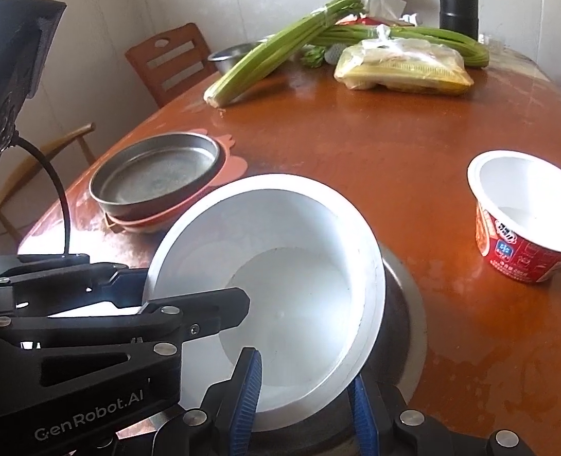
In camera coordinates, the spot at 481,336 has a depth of 15.4 centimetres.
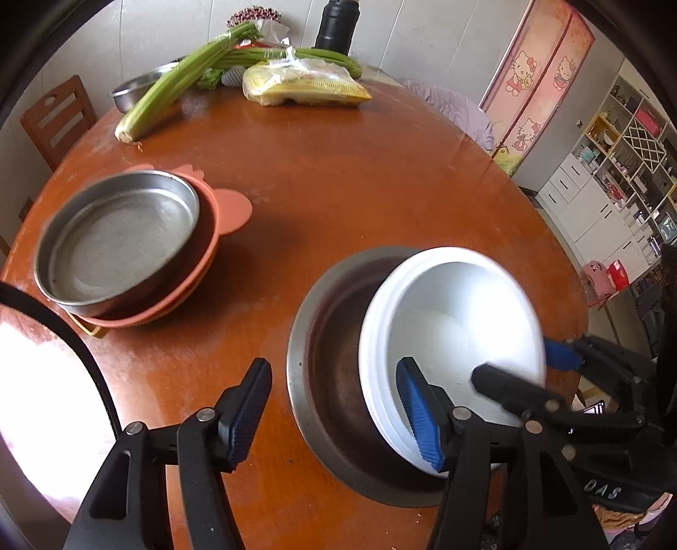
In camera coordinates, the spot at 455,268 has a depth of 12.2 centimetres.
